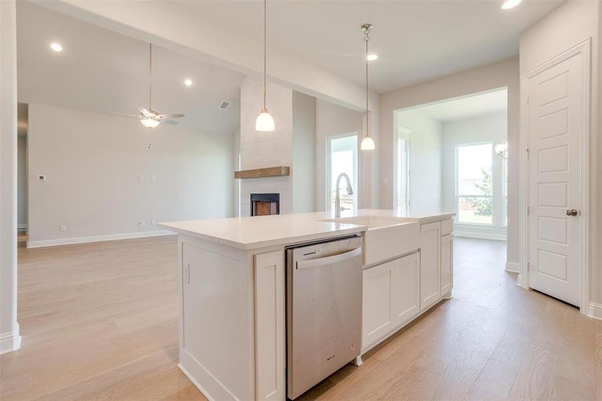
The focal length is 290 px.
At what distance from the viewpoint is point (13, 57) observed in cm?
207

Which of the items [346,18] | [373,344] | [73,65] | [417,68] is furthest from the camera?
[73,65]

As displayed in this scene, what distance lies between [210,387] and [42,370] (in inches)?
46.9

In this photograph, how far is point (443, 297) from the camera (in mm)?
2979

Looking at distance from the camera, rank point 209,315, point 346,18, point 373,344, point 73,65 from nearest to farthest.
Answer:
point 209,315 < point 373,344 < point 346,18 < point 73,65

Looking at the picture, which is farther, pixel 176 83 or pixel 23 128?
pixel 23 128

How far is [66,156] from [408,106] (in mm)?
6978

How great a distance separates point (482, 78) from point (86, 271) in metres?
6.35

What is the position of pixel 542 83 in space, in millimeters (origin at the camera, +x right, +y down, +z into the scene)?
(2579, -1243, 3123)

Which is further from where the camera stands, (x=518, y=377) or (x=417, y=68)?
(x=417, y=68)

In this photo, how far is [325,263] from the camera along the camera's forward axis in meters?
1.58

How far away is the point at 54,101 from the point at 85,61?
5.21 ft

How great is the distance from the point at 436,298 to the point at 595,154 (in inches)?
74.6

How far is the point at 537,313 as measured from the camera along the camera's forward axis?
269 centimetres

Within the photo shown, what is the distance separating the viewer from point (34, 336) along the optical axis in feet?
7.57

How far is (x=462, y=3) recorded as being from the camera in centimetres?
284

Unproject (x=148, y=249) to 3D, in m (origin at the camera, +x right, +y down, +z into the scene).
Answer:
(-2.99, 0.96, 5.75)

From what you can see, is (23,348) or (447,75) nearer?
(23,348)

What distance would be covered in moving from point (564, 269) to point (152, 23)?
455cm

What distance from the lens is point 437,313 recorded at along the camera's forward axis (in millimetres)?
2723

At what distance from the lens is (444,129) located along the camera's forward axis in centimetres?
779

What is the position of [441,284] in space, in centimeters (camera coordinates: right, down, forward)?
(138, 83, 289)

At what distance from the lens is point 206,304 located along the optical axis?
1608 mm
